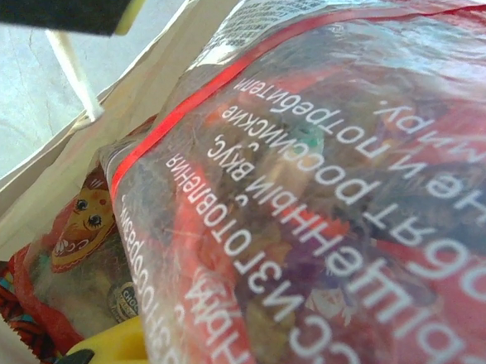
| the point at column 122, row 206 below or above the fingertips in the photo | above |
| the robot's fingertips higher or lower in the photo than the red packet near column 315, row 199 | lower |
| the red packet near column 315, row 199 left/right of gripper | right |
